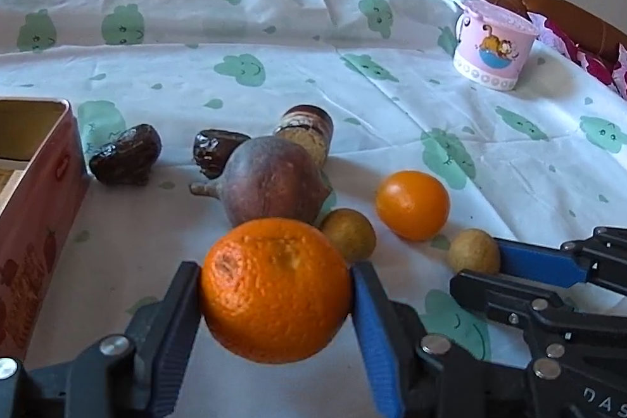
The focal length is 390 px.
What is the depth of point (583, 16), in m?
2.03
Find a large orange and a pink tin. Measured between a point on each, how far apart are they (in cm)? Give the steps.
Large orange: pixel (277, 295), depth: about 9.8 cm
Pink tin: pixel (495, 38), depth: about 36.0 cm
Gap in the image plane: about 30.4 cm
Depth gap = 36.0 - 9.8 = 26.2 cm
Total distance = sqrt(gap in the image plane^2 + depth gap^2) = sqrt(30.4^2 + 26.2^2) = 40.1 cm
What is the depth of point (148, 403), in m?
0.06
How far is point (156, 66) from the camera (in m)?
0.32
